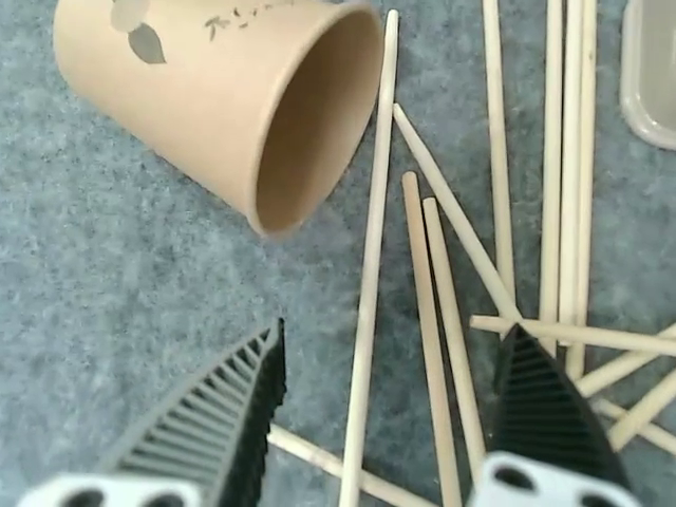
Question: Camera-to-point at x=24, y=268 range? No need to be exact.
Answer: 7 inches

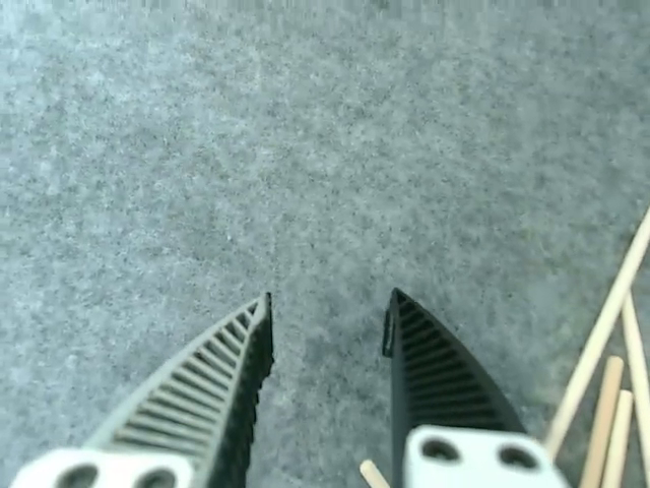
Question: Camera-to-point at x=83, y=388 range? No need to be exact.
Answer: 7 inches

